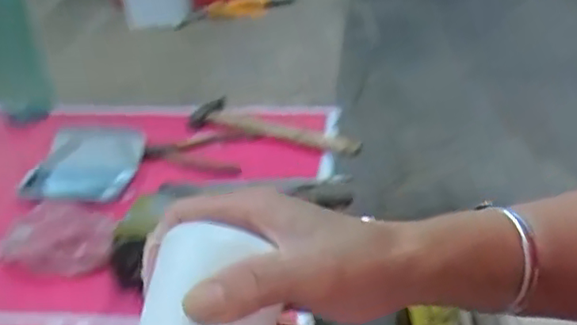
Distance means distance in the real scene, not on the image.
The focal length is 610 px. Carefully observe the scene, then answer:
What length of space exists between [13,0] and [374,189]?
1.350 meters

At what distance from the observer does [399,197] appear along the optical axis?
2056mm

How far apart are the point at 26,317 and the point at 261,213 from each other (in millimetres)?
367

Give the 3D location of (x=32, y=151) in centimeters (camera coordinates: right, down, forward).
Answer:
(-33.1, -1.5, 79.6)

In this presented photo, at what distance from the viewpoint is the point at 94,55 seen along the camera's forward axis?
1.041 m

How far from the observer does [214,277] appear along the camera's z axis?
0.261 m

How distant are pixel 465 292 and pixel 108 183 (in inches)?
19.72

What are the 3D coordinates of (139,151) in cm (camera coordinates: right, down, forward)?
(-18.3, -1.4, 75.1)

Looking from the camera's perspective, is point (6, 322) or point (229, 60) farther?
point (229, 60)

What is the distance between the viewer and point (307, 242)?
0.940 ft

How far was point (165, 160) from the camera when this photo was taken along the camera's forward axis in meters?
0.762

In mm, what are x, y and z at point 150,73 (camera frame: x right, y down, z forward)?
(-256, -166, 1141)

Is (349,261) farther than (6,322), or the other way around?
(6,322)

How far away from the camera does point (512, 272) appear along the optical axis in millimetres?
330

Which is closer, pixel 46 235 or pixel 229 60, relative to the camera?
pixel 46 235

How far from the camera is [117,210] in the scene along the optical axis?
0.674 meters

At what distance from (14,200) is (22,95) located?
1.228 ft

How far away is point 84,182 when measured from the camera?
0.724 metres

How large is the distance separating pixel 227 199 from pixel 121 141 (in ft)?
1.583

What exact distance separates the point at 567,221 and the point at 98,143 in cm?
56.3

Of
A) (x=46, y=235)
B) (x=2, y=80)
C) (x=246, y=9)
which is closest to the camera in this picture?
(x=46, y=235)

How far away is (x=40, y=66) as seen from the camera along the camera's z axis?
0.995m

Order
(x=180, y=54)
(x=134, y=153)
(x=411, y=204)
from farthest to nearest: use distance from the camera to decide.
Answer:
1. (x=411, y=204)
2. (x=180, y=54)
3. (x=134, y=153)
